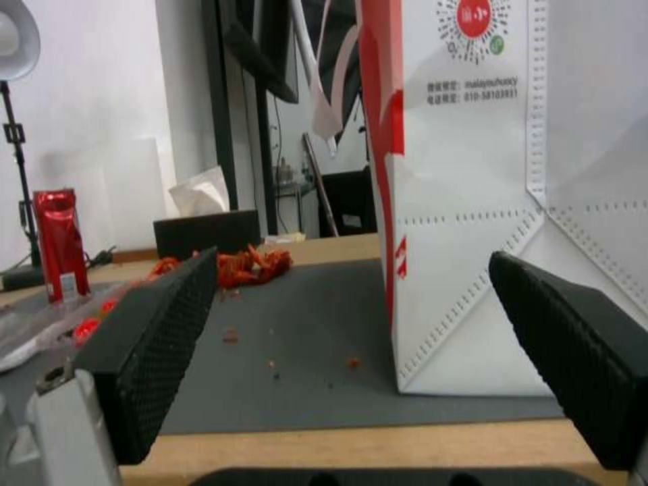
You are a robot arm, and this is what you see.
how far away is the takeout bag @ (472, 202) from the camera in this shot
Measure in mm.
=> About 225 millimetres
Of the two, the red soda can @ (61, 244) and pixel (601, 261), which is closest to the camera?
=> Pixel (601, 261)
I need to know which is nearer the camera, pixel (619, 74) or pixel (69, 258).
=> Pixel (619, 74)
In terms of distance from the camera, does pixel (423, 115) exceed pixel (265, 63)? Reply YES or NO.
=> NO
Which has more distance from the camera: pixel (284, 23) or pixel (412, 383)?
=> Pixel (284, 23)
